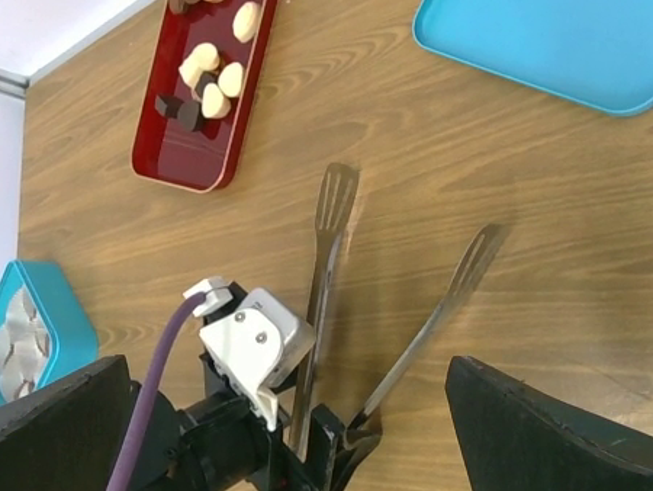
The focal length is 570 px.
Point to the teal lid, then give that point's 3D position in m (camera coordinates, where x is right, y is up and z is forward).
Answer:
(586,0), at (0.189, 0.178, 0.431)

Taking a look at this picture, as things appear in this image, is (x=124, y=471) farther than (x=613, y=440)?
Yes

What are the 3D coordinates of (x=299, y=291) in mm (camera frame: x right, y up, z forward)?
(-26, -43, 532)

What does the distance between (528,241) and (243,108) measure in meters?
0.324

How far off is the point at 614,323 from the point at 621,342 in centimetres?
1.3

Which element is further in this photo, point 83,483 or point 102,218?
point 102,218

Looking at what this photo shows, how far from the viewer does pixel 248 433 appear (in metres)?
0.358

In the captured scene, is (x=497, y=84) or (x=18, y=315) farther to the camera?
(x=18, y=315)

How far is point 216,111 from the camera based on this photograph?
24.16 inches

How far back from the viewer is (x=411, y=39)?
52.3 centimetres

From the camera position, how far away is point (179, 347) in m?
0.623

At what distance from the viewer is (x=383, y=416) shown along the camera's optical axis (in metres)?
0.457

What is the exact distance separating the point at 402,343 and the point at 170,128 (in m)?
0.407

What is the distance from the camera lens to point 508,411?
0.108 meters

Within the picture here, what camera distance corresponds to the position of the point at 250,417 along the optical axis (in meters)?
0.360

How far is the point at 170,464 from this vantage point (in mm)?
311

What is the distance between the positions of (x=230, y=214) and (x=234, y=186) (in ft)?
0.100

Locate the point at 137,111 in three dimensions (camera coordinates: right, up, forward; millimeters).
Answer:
(-262, 186, 776)
